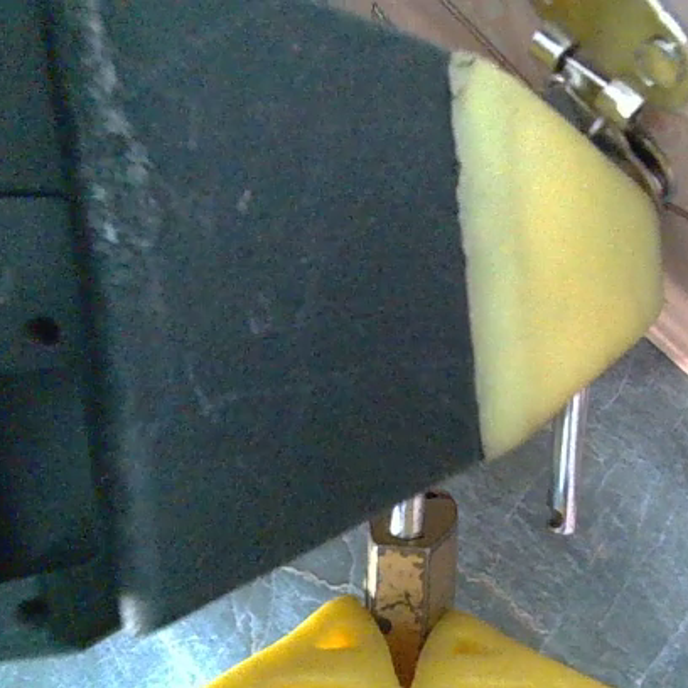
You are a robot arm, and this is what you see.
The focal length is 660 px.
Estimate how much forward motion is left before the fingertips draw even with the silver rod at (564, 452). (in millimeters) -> 18mm
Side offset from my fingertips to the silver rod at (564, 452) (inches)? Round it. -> Right: 1in
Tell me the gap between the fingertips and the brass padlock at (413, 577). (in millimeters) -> 14mm
